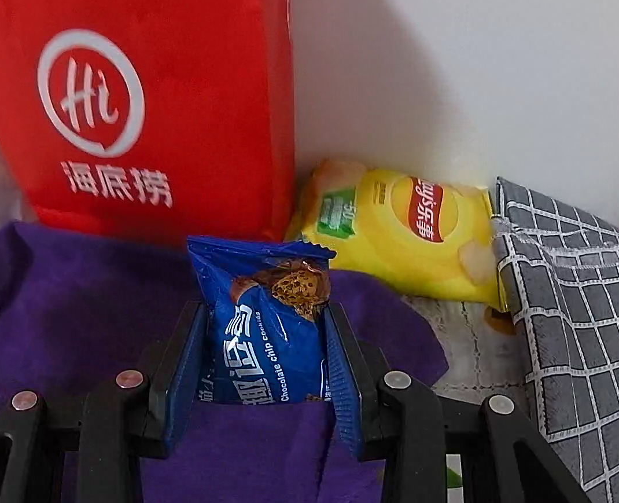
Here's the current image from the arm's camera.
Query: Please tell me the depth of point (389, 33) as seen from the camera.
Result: ~22.3 cm.
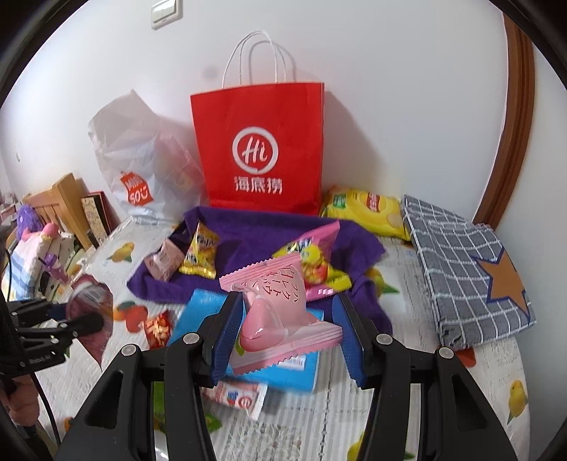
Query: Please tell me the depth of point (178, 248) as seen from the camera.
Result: ~34.9 cm.
